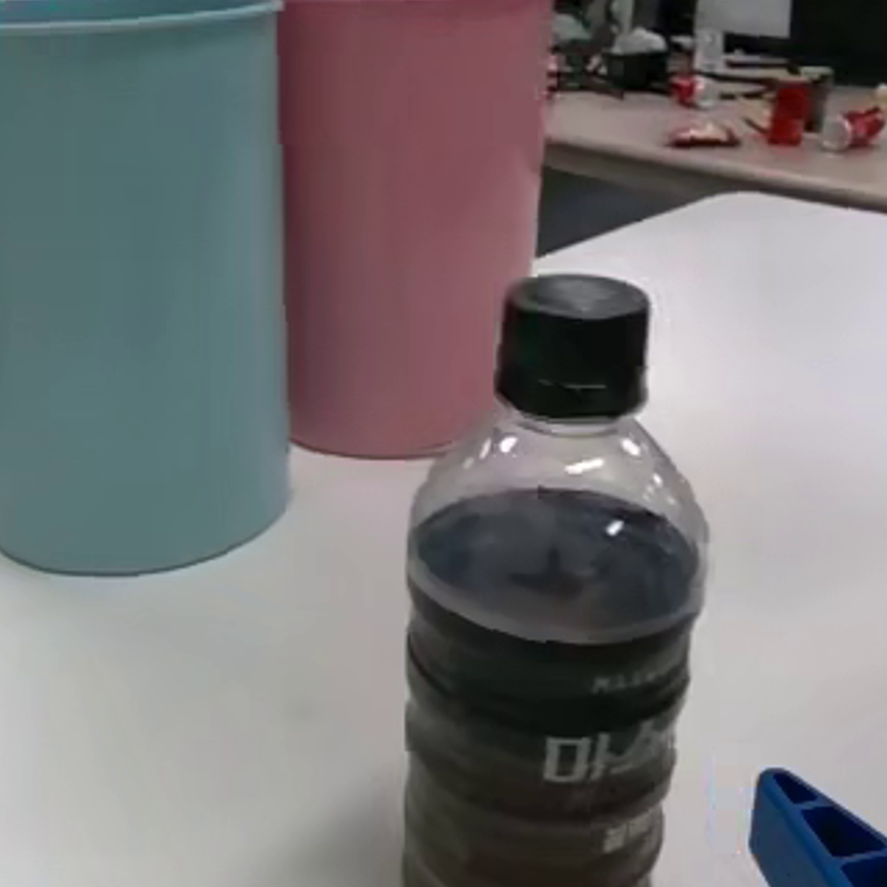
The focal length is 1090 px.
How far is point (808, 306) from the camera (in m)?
0.766
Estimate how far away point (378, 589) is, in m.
0.460
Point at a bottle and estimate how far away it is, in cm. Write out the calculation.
Location: (547, 650)
Endpoints: (407, 639), (687, 643)
Span in pixels = sqrt((687 - 407)**2 + (643 - 639)**2) = 280 px
Physical span ~ 6.3 cm
Depth = focal length * physical span / span in pixels = 1090 * 6.3 / 280 = 24.5 cm
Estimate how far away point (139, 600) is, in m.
0.457
